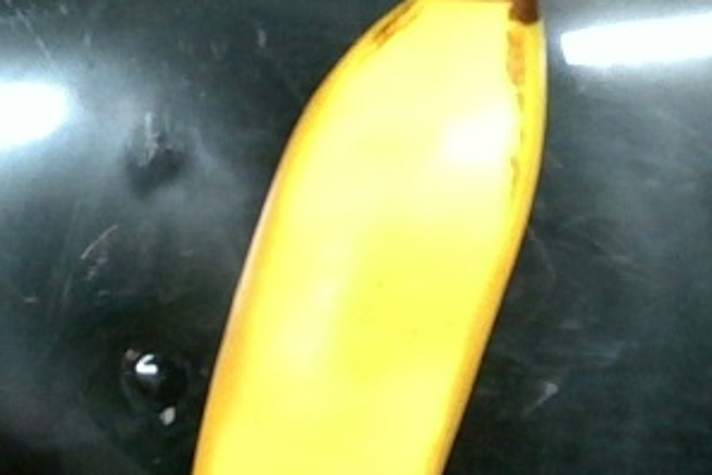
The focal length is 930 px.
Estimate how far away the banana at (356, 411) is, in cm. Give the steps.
Actual span: about 3.4 cm
Opposite edges: (214, 378), (454, 435)
Span in the image = sqrt((454 - 214)^2 + (435 - 378)^2) = 247 px
Depth = focal length * actual span / span in the image = 930 * 3.4 / 247 = 12.8 cm
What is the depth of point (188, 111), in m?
0.170
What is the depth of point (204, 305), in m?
0.175
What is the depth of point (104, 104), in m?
0.171
